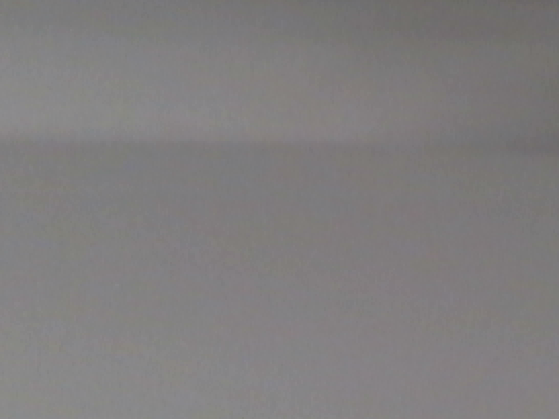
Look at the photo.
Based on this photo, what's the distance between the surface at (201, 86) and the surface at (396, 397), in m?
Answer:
~0.082 m
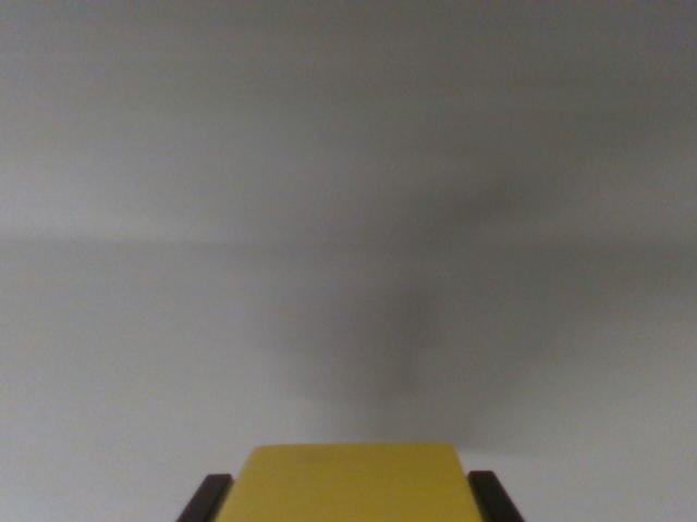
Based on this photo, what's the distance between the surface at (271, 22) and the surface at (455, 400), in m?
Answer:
~0.119 m
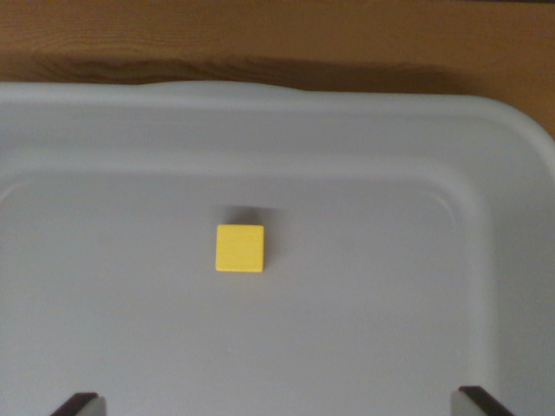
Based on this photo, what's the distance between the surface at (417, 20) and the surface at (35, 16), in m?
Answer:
~0.406 m
